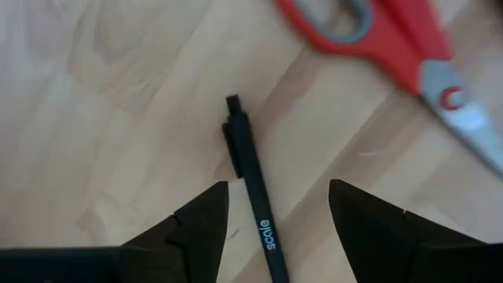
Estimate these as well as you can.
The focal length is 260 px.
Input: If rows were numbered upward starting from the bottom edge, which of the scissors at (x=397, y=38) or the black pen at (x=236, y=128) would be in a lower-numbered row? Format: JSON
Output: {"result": "the black pen"}
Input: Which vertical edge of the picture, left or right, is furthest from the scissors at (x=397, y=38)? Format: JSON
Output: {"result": "left"}
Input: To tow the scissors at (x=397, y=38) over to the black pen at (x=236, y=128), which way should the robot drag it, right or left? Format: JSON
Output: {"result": "left"}
